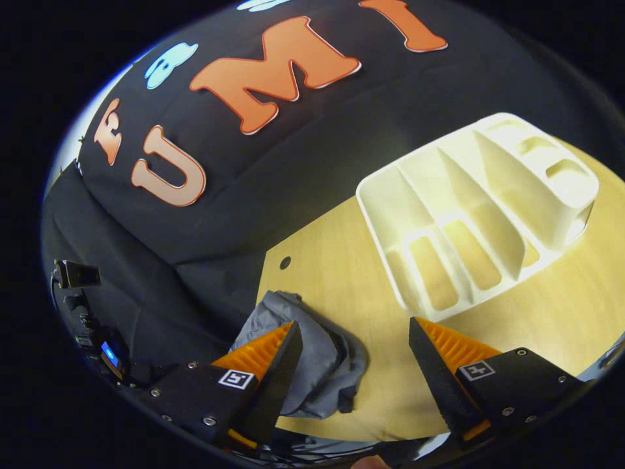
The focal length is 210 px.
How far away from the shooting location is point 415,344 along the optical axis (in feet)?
0.39

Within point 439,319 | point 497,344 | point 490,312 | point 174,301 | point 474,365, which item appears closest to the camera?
point 474,365

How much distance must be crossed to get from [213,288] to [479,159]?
1.13 m

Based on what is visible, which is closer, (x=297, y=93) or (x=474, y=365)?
(x=474, y=365)

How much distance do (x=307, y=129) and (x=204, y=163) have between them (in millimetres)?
312

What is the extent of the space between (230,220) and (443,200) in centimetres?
65.5

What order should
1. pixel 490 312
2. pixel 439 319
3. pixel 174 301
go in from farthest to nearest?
pixel 174 301
pixel 439 319
pixel 490 312

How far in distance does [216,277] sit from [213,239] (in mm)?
274

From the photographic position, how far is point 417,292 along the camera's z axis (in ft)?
1.05

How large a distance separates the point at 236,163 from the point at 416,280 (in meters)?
0.56

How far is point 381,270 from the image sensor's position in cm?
41.8

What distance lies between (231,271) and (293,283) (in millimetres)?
458

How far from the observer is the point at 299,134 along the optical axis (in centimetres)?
48.8

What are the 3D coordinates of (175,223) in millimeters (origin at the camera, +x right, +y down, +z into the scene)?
(-542, -50, 692)

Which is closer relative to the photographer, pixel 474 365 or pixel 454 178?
pixel 474 365

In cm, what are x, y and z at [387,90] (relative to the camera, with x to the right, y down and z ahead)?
(16.6, -41.1, 38.1)

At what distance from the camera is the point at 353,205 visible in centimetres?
64.1

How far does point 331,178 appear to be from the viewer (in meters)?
0.61

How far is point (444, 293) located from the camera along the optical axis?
28.8 cm

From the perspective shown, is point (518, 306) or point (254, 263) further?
point (254, 263)

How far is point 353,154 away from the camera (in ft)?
1.78

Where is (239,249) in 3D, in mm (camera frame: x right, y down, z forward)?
(-305, 70, 837)

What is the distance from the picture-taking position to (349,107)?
1.403ft
